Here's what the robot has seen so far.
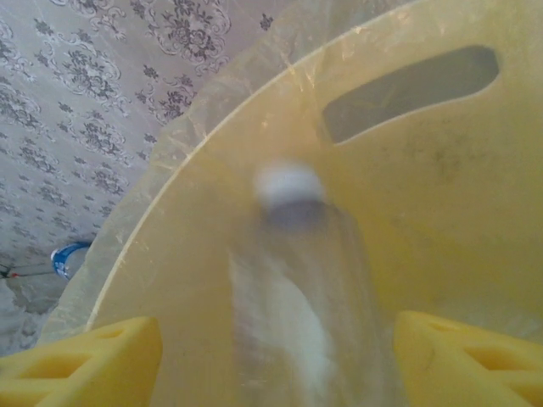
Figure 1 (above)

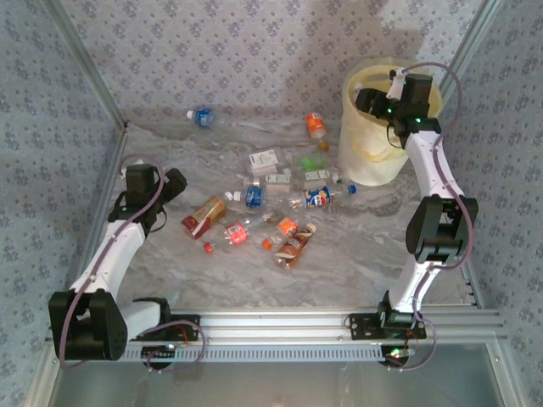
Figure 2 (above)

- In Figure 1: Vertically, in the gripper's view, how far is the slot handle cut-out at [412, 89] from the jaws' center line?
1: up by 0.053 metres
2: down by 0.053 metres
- 1
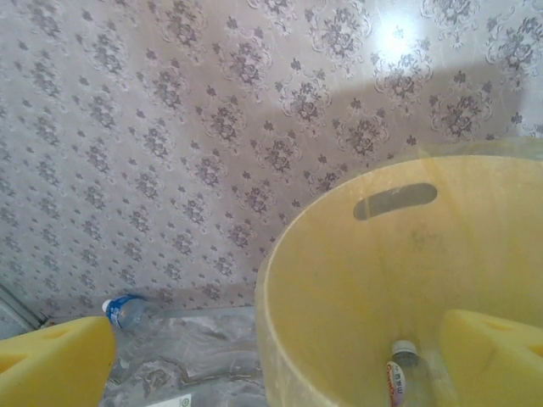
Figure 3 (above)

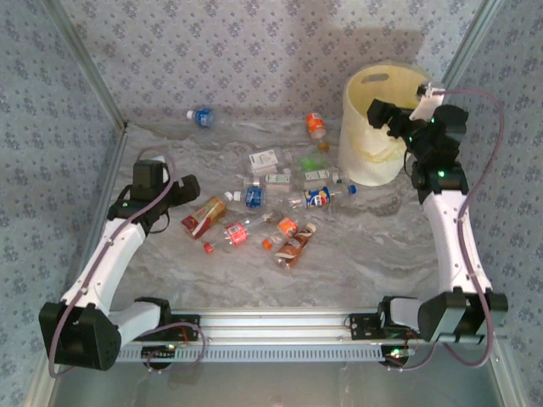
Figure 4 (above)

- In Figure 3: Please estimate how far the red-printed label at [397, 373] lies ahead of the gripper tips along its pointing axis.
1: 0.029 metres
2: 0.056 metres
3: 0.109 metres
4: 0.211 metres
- 4
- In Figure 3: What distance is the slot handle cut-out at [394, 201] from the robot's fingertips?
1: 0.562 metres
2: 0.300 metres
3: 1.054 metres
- 2
